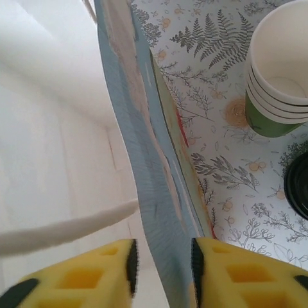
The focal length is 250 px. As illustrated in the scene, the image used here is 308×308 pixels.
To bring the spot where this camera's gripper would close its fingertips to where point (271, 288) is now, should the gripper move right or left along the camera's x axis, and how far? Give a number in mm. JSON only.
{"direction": "right", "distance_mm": 23}

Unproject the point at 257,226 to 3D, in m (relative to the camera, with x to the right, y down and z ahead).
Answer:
(0.131, 0.092, 0.311)

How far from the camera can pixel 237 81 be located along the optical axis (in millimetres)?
356

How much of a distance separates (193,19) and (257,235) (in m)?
0.334

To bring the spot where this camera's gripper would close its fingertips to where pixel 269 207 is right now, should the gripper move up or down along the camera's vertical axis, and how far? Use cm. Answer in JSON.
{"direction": "down", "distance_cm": 3.2}

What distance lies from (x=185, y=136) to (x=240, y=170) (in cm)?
8.8

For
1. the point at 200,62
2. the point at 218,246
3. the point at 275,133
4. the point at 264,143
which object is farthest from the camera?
the point at 200,62

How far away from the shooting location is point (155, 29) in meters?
0.407

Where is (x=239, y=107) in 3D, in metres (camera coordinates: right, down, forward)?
(0.120, -0.065, 0.347)

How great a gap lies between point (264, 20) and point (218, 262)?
0.202 m

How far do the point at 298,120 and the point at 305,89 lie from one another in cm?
8.2

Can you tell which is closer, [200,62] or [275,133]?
[275,133]

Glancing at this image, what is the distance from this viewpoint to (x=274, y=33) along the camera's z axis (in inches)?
8.27

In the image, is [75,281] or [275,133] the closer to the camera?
[75,281]

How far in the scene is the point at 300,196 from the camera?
11.00 inches

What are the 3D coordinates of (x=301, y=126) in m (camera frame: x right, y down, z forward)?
(0.195, -0.036, 0.322)

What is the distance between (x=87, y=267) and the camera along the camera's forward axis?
0.233 ft

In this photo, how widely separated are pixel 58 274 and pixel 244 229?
11.55 inches

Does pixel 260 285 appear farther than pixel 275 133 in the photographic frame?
No

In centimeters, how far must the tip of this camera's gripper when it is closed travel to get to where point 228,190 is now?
25.4

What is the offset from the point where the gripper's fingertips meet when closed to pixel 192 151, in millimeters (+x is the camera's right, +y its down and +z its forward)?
(50, -40, 258)

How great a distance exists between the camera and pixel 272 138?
0.328 meters

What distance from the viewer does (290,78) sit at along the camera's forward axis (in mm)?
283

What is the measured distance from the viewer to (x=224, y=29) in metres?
0.377

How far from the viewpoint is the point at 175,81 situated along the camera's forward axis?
379 mm

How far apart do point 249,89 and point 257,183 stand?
13.7 cm

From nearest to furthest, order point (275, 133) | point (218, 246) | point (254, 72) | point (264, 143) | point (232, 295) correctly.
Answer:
point (232, 295) < point (218, 246) < point (254, 72) < point (275, 133) < point (264, 143)
